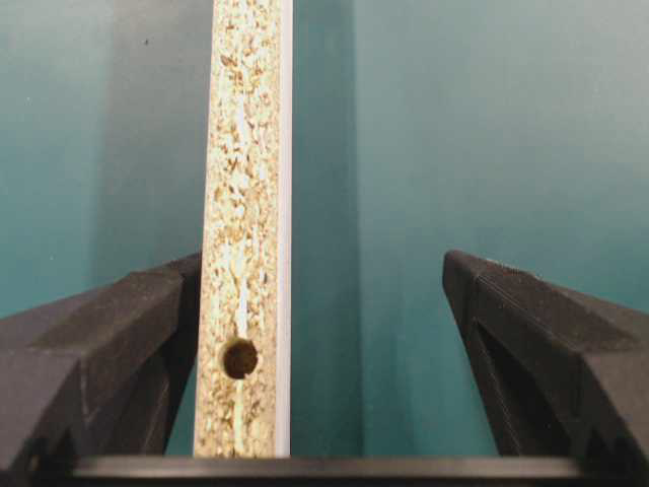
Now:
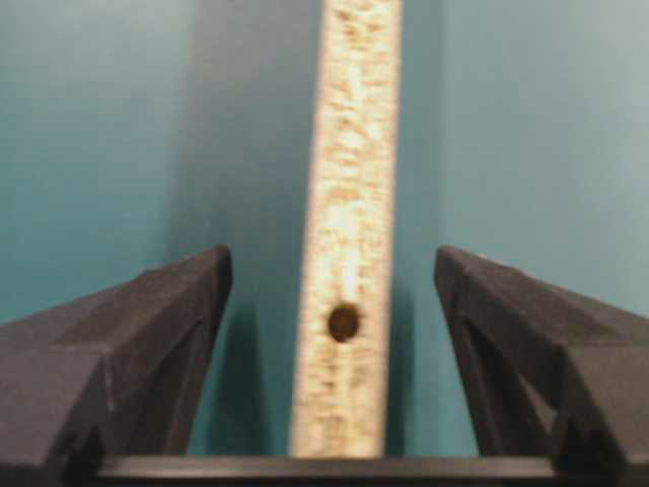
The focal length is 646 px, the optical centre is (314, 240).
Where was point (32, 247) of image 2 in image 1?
out of view
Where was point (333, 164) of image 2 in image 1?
[222, 205]
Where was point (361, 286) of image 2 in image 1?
[251, 322]
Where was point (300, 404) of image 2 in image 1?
[200, 440]
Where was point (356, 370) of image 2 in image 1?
[250, 405]
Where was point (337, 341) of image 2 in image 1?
[231, 377]
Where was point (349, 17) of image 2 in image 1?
[234, 63]
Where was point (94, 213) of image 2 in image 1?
[22, 260]
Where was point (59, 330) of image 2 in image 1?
on the gripper
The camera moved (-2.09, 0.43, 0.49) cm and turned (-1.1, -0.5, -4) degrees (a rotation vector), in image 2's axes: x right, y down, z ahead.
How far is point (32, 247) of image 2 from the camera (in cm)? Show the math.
Match in image 1: out of view, so can't triangulate
Estimated depth ~ 18.1 cm
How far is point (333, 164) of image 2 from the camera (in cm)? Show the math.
Match in image 1: (222, 205)
Lens distortion: small
Without the rotation = (222, 205) rotated by (1.1, 0.5, 4) degrees = (231, 186)
Parallax in x = 231 - 333 = -102 px
Pixels from centre = 231 - 314 = -83 px
Depth = (focal length * move right - pixels from centre * move ahead) / parallax = (646 * (-2.09) - (-83) * 0.49) / (-102) = (-1350.14 - (-40.67)) / (-102) = -1309.47 / (-102) = 12.8 cm
